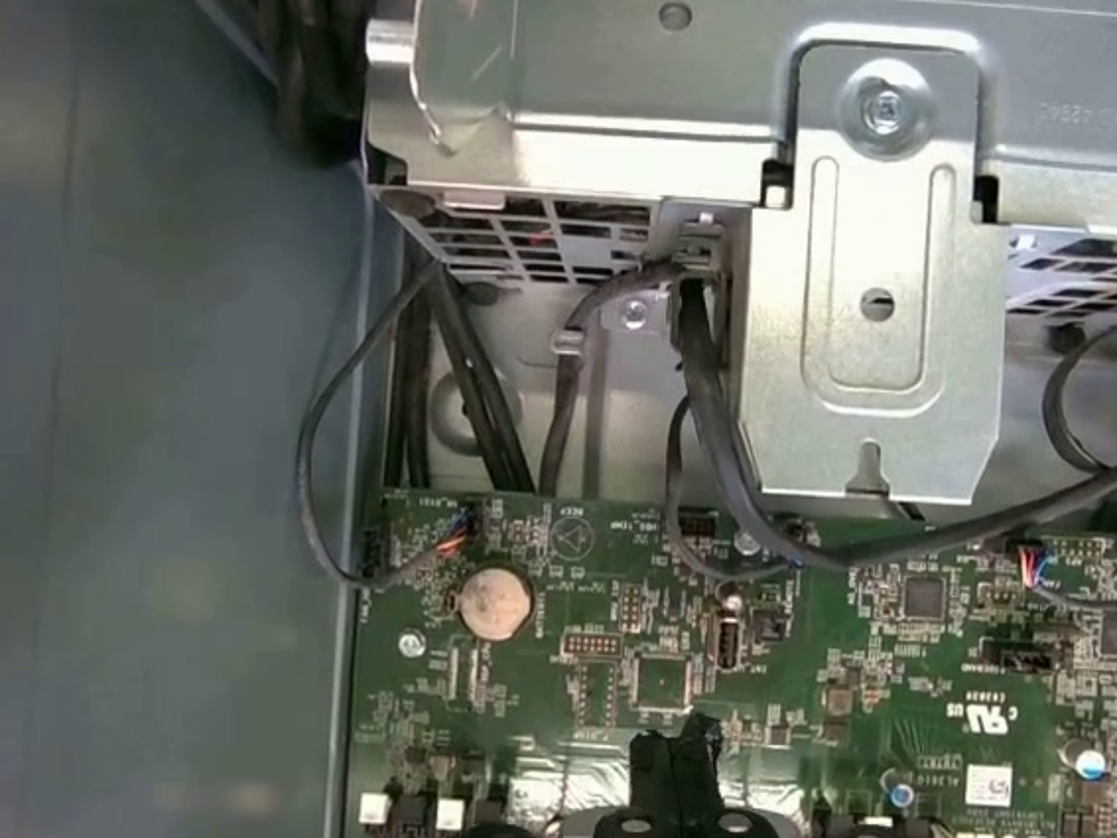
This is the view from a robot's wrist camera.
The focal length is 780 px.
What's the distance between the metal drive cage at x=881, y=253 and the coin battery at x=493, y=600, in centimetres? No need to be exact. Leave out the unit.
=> 14
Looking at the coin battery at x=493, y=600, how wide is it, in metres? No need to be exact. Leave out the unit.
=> 0.02
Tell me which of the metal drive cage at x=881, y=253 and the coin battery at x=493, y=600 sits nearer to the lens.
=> metal drive cage
